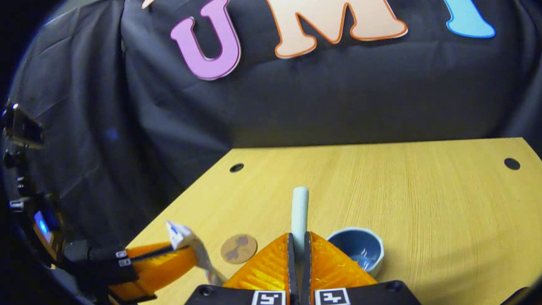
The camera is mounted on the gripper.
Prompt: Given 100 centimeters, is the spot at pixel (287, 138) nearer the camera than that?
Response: yep

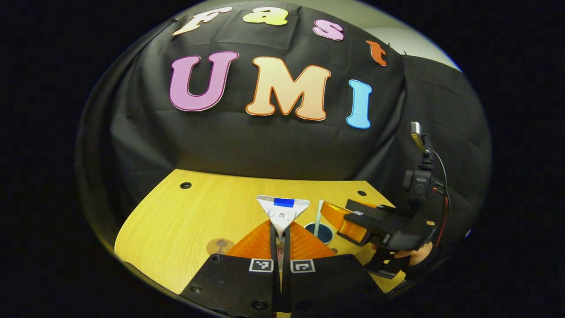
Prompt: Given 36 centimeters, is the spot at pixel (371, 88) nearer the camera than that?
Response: nope

